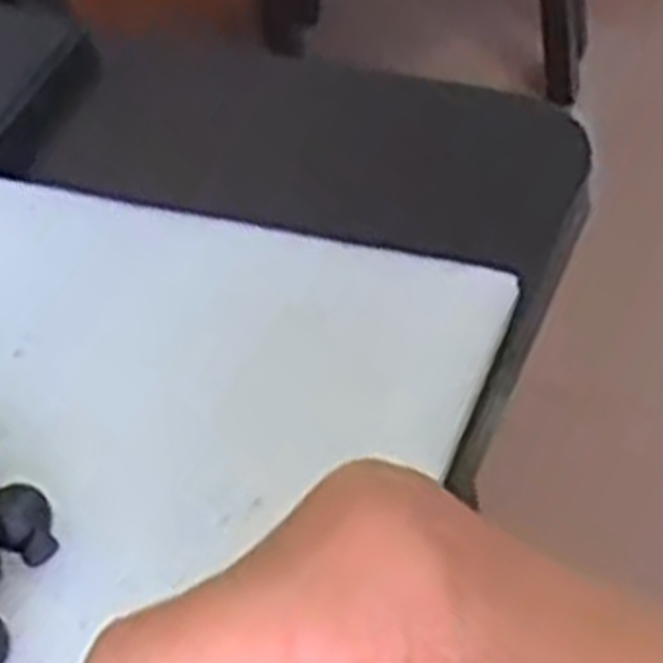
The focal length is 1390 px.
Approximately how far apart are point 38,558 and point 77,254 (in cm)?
10.4

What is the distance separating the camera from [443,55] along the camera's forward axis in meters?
1.60

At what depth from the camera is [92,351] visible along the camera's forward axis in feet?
1.24

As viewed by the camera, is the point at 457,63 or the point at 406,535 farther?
the point at 457,63

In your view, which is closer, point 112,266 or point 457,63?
point 112,266

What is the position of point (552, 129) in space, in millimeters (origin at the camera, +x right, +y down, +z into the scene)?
(66, -60, 408)

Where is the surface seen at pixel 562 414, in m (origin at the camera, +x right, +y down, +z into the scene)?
(0.216, 0.077, 1.295)

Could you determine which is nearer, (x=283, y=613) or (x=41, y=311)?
(x=283, y=613)

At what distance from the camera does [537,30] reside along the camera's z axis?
144.1 centimetres

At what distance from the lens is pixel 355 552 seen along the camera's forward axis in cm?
22.2

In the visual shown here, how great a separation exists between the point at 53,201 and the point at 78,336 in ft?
0.18

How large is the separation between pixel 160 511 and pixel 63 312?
0.08m

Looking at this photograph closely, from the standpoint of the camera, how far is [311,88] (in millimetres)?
453

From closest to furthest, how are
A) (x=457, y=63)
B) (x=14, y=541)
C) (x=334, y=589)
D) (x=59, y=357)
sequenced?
(x=334, y=589) < (x=14, y=541) < (x=59, y=357) < (x=457, y=63)

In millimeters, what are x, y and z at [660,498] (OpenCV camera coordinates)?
(312, 158, 1315)

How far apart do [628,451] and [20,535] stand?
1.04 meters

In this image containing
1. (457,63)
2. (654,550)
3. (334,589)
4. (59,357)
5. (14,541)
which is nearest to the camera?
(334,589)

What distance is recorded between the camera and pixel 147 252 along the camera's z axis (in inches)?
15.65

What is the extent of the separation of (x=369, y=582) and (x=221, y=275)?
0.18 m

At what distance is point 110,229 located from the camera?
40.6 cm

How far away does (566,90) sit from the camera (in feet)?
4.77

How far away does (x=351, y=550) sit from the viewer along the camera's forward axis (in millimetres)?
222

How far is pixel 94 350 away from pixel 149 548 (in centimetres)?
7.0
